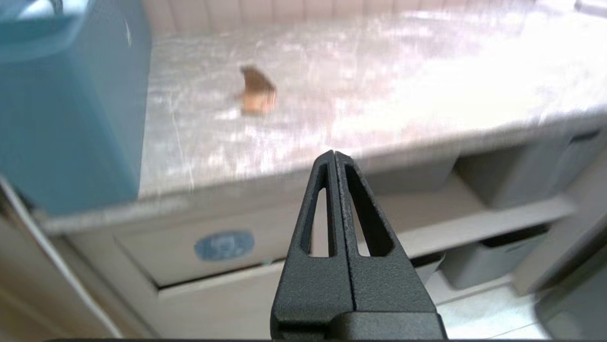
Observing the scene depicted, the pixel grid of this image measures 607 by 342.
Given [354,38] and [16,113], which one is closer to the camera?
[16,113]

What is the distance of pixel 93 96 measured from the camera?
28.5cm

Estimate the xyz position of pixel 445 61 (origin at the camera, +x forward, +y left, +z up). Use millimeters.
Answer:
(613, -273, 211)

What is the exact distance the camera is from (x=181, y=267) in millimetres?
559

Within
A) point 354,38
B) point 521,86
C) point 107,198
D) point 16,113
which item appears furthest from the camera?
point 354,38

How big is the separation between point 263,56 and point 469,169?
669mm

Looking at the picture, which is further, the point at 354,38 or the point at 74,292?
the point at 354,38

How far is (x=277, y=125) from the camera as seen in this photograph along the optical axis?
462 millimetres

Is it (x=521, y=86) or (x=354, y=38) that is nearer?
(x=521, y=86)

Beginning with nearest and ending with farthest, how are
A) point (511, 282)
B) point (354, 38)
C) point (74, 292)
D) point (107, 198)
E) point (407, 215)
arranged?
point (107, 198) < point (74, 292) < point (354, 38) < point (407, 215) < point (511, 282)

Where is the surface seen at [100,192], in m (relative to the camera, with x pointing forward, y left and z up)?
(0.338, 0.216, -0.023)

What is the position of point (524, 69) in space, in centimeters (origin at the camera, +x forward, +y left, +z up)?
(58.4, -40.9, 18.7)

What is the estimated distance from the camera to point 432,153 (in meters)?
0.457

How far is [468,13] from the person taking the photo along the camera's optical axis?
0.812 metres

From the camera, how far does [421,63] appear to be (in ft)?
1.991

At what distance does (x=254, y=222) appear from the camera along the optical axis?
0.519 metres

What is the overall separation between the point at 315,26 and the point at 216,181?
0.526 metres

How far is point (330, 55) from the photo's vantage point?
635 mm

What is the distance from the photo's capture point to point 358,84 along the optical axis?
0.550 m

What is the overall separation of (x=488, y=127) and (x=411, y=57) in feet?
0.787

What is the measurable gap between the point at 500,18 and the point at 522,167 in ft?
1.210

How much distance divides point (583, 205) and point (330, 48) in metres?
0.819

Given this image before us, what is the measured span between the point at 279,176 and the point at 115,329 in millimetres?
360
